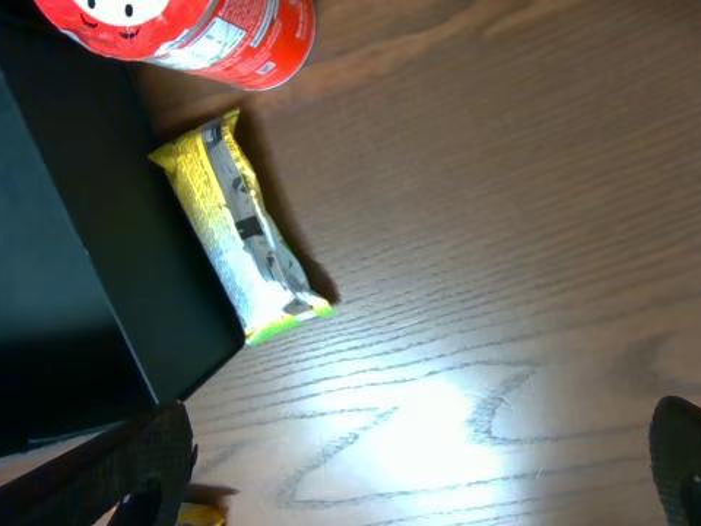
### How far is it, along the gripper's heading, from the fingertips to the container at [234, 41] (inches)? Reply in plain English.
The axial distance from the jaws to the container at [234, 41] is 5.0 inches.

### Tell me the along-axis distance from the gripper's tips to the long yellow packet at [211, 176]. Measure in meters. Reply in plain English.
In the gripper's forward direction, the gap from the tips to the long yellow packet at [211, 176] measures 0.168 meters.

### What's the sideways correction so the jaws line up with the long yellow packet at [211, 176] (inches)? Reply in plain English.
Lining my fingers up with the long yellow packet at [211, 176] takes a sideways move of 4.2 inches left.

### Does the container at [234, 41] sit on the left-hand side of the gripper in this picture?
Yes

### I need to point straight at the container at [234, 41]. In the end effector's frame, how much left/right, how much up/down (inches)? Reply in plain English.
To line the gripper up with the container at [234, 41] in its own frame, it should move 2.7 inches left and 2.9 inches up.

